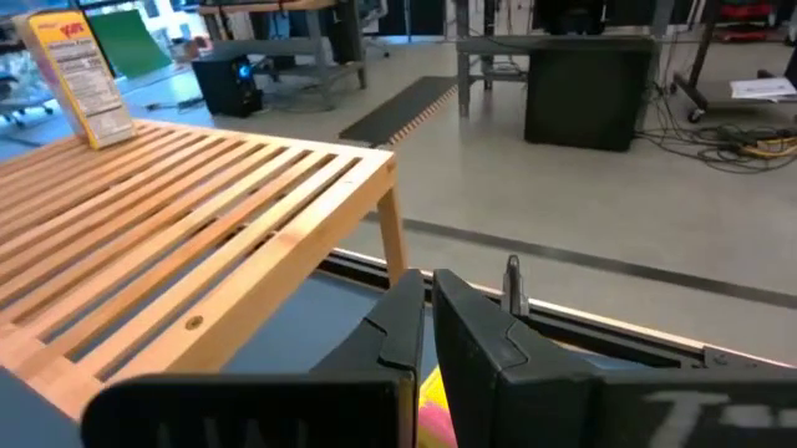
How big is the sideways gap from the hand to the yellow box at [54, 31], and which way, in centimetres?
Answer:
31.0 cm left
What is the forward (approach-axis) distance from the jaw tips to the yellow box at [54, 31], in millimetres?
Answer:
295 mm
